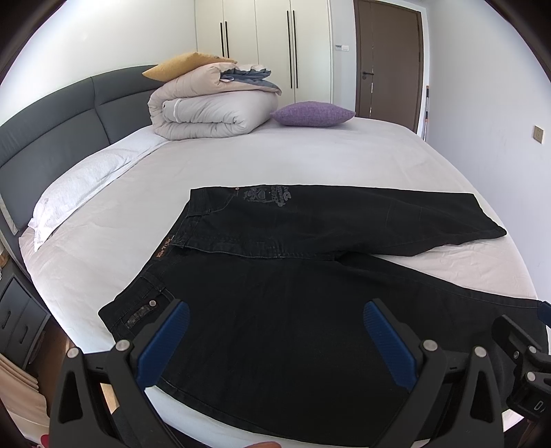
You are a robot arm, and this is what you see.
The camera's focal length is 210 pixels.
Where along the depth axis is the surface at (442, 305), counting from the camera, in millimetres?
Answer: Approximately 205mm.
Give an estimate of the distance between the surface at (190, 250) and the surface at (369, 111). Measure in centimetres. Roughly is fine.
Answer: Approximately 326cm.
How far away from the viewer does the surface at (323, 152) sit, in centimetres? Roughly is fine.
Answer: Approximately 68cm.
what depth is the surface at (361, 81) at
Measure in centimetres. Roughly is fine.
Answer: Approximately 218cm.
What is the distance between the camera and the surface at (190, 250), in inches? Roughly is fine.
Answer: Approximately 13in.
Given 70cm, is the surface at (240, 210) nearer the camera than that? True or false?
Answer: True.
